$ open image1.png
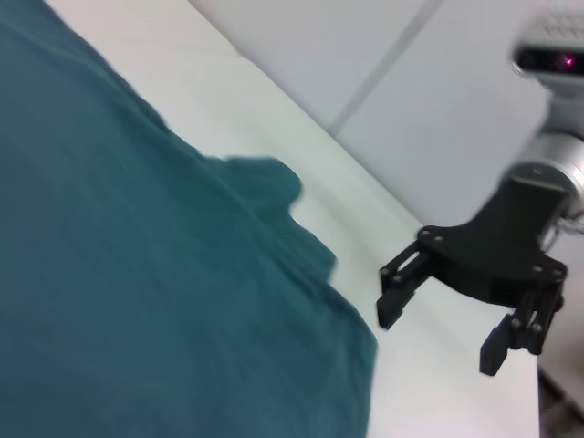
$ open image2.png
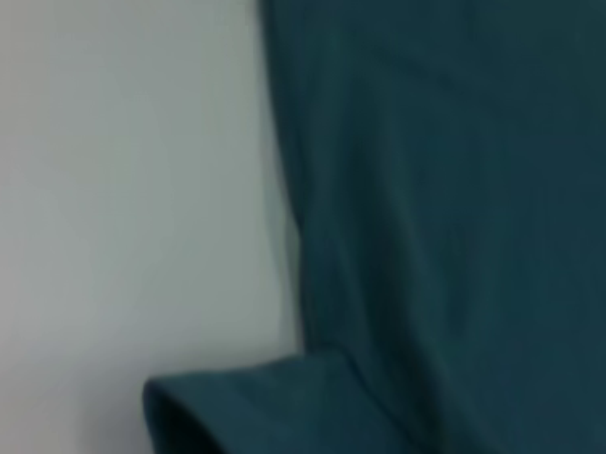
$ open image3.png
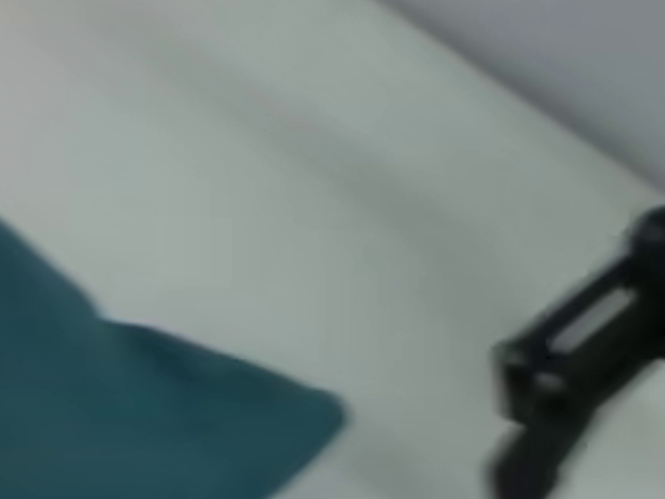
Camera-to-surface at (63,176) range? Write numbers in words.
nineteen inches
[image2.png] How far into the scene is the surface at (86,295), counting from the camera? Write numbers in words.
ten inches
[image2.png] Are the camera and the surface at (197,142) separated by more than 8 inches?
yes
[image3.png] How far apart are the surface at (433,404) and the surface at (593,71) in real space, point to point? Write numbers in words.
thirteen inches
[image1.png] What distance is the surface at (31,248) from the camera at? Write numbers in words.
twelve inches
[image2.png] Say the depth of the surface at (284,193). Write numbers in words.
thirteen inches
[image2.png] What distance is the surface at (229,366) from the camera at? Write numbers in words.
ten inches
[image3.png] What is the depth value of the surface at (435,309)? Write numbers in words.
twenty-one inches
